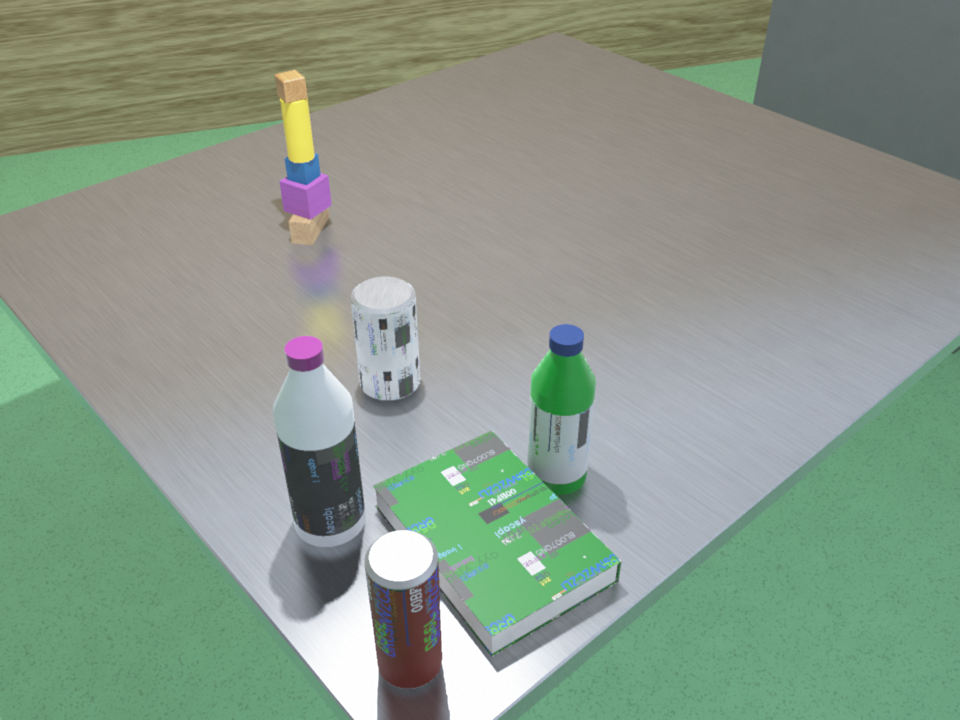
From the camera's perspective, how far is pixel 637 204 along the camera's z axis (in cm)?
132.4

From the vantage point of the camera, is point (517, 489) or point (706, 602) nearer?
point (517, 489)

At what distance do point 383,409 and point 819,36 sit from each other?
1.470m

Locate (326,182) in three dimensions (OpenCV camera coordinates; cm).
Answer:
(-20.4, -23.6, 122.8)

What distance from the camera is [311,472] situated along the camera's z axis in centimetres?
77.7

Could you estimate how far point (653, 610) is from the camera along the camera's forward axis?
1509mm

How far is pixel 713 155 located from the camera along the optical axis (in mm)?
1444

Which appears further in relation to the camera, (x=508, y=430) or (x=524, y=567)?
(x=508, y=430)

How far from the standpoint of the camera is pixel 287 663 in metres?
1.434

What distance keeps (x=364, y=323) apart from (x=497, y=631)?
345 mm

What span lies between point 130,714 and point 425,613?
0.912m

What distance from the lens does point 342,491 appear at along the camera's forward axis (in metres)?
0.802

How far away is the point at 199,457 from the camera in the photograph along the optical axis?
927mm

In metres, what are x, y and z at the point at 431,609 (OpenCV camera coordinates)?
(-0.035, 0.182, 0.675)

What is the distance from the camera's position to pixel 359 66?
2.952m

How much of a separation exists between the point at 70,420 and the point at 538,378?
4.503 ft

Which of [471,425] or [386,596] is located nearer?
[386,596]

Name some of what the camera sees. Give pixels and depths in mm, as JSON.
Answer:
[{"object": "bottle", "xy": [561, 412], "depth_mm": 820}]
